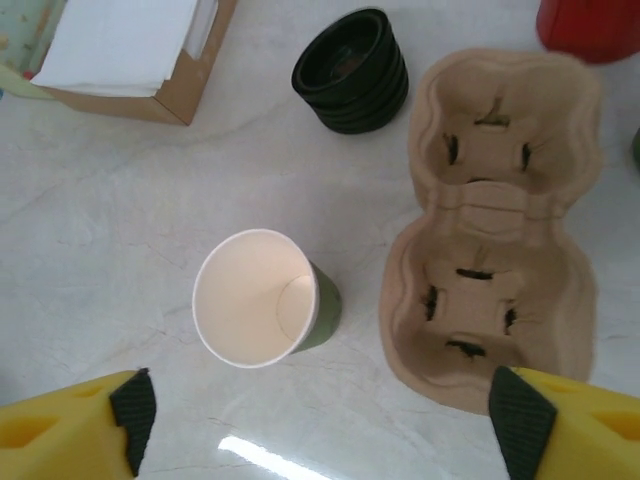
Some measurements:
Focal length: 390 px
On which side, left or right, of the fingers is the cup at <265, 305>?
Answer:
left
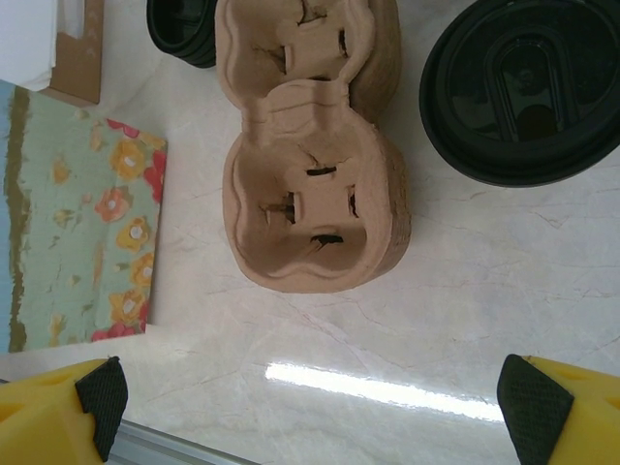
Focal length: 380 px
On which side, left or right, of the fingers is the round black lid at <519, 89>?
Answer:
right
